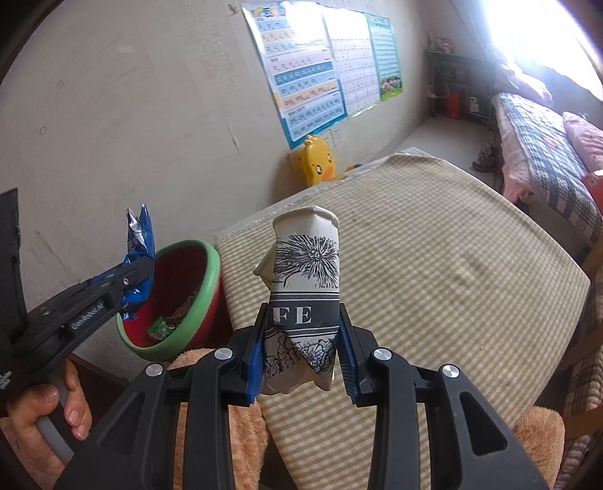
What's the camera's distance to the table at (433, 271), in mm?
About 279 millimeters from the camera.
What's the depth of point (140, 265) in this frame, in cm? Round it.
Maybe 16 centimeters.
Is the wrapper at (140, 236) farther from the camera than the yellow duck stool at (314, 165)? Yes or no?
no
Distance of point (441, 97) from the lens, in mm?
It's about 1603 millimeters away.
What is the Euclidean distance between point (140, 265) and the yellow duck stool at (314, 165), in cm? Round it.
My estimate is 72 centimeters.
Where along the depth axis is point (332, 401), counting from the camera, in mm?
Roughly 209 millimeters from the viewpoint.
